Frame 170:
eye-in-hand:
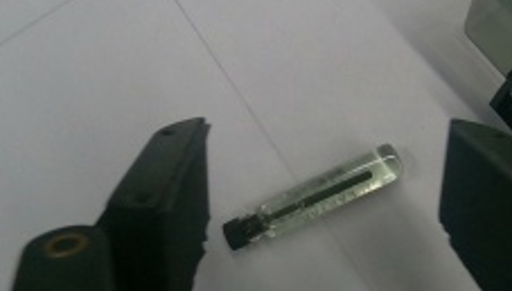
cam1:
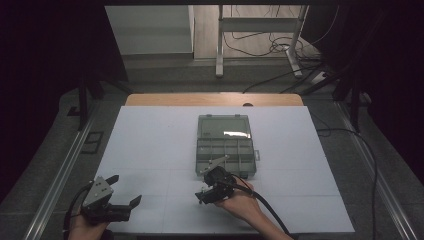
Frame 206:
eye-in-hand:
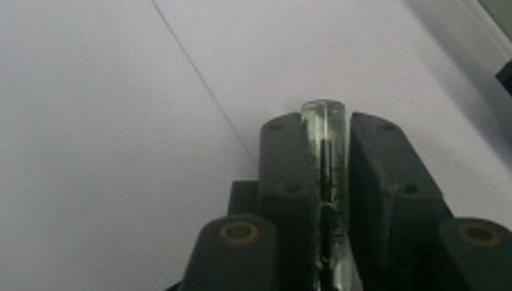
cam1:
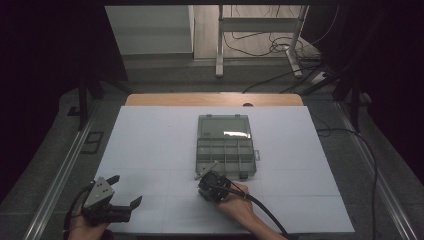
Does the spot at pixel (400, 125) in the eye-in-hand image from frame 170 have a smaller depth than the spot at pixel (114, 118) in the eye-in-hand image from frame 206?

No.

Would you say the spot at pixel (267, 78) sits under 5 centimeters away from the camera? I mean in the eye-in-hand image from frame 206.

No.

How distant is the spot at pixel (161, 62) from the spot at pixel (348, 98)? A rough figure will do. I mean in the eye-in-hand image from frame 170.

6 centimeters.

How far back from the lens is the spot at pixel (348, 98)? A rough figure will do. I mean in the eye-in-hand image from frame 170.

15 centimeters.

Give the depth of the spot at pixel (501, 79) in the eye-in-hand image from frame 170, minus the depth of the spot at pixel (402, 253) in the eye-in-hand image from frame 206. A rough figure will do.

7 centimeters.

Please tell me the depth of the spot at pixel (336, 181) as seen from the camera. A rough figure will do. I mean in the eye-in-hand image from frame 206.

9 centimeters.

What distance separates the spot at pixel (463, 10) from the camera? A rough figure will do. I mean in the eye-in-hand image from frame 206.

12 centimeters.

